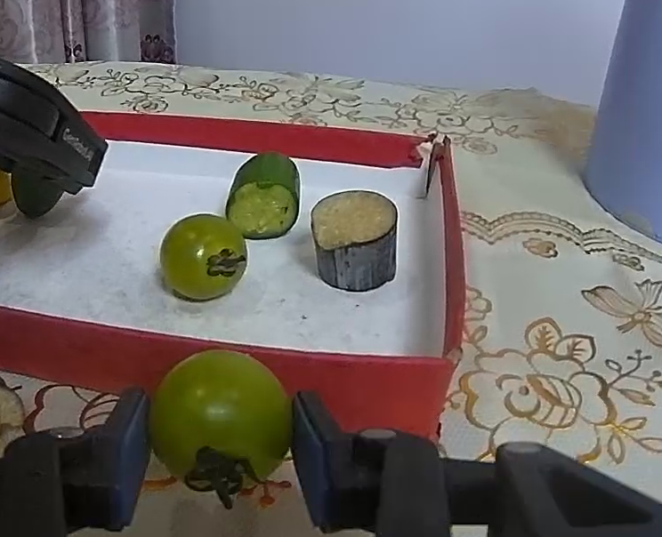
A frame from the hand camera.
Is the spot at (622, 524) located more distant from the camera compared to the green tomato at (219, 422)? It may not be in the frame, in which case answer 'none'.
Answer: No.
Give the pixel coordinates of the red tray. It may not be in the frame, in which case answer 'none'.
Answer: (151, 341)
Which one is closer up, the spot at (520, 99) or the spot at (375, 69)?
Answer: The spot at (520, 99).
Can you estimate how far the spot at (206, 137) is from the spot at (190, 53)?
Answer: 40.2 inches.
